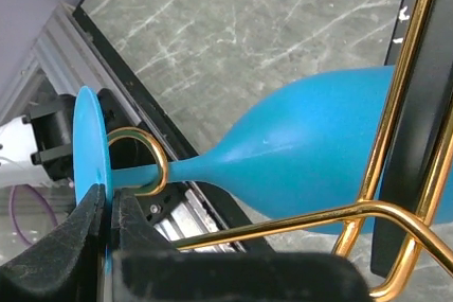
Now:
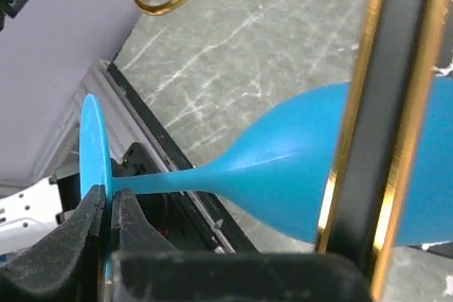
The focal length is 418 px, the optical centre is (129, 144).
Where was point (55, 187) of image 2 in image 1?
[29, 126]
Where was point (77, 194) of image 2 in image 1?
[53, 136]
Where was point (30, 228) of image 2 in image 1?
[3, 167]
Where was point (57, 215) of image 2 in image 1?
[32, 155]
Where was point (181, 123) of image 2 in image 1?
[153, 69]
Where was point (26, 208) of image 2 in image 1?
out of view
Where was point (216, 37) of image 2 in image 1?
out of view
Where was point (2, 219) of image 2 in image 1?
out of view
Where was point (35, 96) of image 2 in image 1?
out of view
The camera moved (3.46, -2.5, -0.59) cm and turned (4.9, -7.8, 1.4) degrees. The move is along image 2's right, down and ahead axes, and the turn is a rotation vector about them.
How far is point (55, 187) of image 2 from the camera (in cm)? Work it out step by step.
Match in image 1: (29, 126)
Lens distortion: small
With the camera's turn undone = (29, 126) rotated by (-4.9, 7.8, -1.4) degrees = (88, 164)
Shift in x = 88 - 55 = 33 px
Pixels from centre = 88 - 129 = -41 px
Depth = (focal length * move right - pixels from centre * move ahead) / shift = (418 * 3.46 - (-41) * (-0.59)) / 33 = (1446.28 - 24.19) / 33 = 1422.09 / 33 = 43.1 cm
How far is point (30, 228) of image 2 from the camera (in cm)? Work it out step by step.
Match in image 1: (3, 167)
Lens distortion: small
With the camera's turn undone = (3, 167) rotated by (-4.9, 7.8, -1.4) degrees = (63, 204)
Shift in x = 63 - 30 = 33 px
Pixels from centre = 63 - 129 = -66 px
Depth = (focal length * move right - pixels from centre * move ahead) / shift = (418 * 3.46 - (-66) * (-0.59)) / 33 = (1446.28 - 38.94) / 33 = 1407.34 / 33 = 42.6 cm
